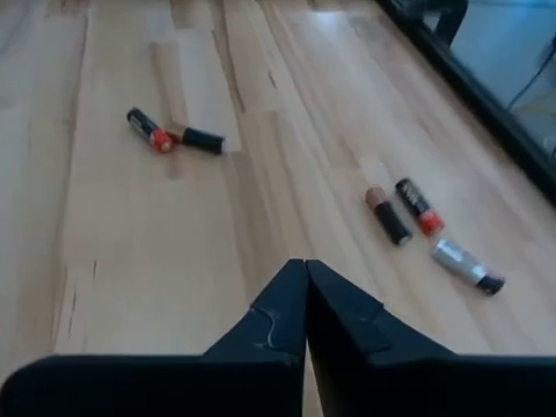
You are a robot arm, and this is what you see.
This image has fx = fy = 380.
In this picture, how far from the camera is the spot at column 291, row 311 (cm)? A rough figure will do. Write numbers in words.
Seven centimetres.
Check whether the distance from the camera to the spot at column 9, row 276 is below 10 centimetres. (yes/no)
No.
What's the straight distance from the spot at column 9, row 276 over to the spot at column 119, row 190 (cm)? A rough figure will do. Write numbers in words.
Nine centimetres.
Is the spot at column 444, row 207 or the spot at column 447, row 305 the nearer one?
The spot at column 447, row 305.
